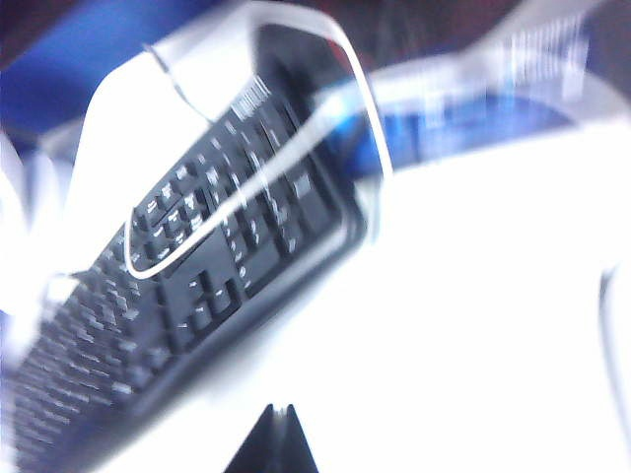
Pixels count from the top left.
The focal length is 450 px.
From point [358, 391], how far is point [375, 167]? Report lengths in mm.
120
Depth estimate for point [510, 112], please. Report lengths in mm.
204
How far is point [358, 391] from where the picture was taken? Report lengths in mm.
237
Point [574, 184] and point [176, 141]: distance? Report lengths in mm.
308
